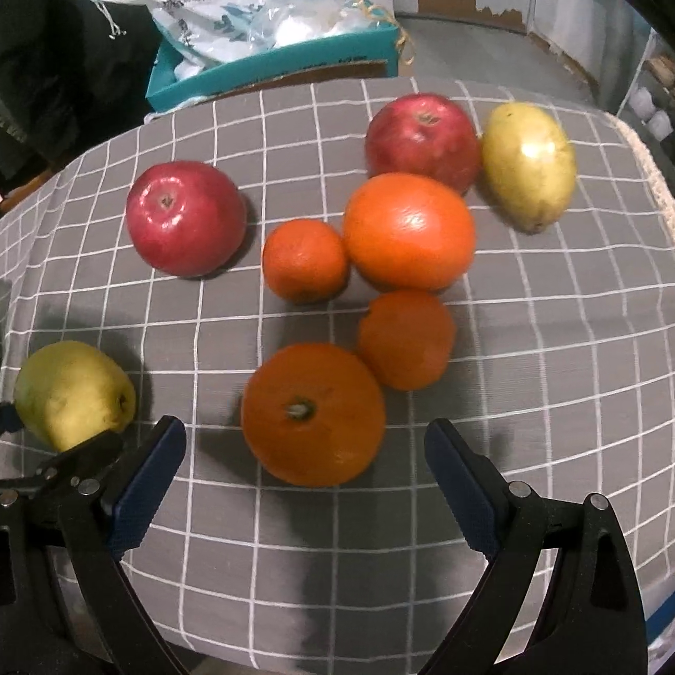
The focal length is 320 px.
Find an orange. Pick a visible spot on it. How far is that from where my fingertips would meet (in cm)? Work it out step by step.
Where the fingertips would meet: at (307, 424), depth ≈ 12.9 cm
Orange: at (313, 404), depth ≈ 11.4 cm
Forward = object depth - fingertip depth = 11.4 - 12.9 = -1.5 cm
Right of the fingertips ≈ 0.2 cm
Down from the fingertips ≈ -1.2 cm
Distance = √(forward² + right² + down²) = √((-1.5)² + 0.2² + (-1.2)²) = 1.9 cm
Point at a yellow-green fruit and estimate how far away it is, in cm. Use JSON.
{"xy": [527, 151], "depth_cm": 11.8}
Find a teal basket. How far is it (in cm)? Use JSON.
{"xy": [276, 64], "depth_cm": 29.4}
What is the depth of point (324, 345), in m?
0.135
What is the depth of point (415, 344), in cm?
12.6
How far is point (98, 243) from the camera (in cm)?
21.5
